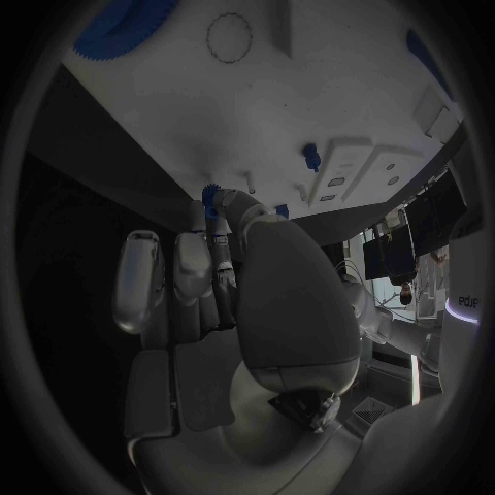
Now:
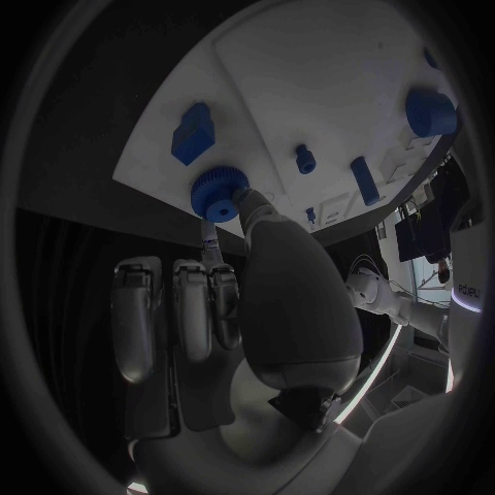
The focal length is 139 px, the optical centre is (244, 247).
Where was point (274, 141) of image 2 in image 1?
moved
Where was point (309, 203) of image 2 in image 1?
[315, 125]
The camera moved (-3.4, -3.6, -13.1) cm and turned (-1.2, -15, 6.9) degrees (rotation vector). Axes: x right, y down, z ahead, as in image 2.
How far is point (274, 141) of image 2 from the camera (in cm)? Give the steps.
Match in image 1: it moved, so can't triangulate
Estimated depth ~ 8.2 cm
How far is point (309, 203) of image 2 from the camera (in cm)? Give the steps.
Match in image 1: (315, 125)
Lens distortion: too large to triangulate
Estimated depth ~ 20.1 cm
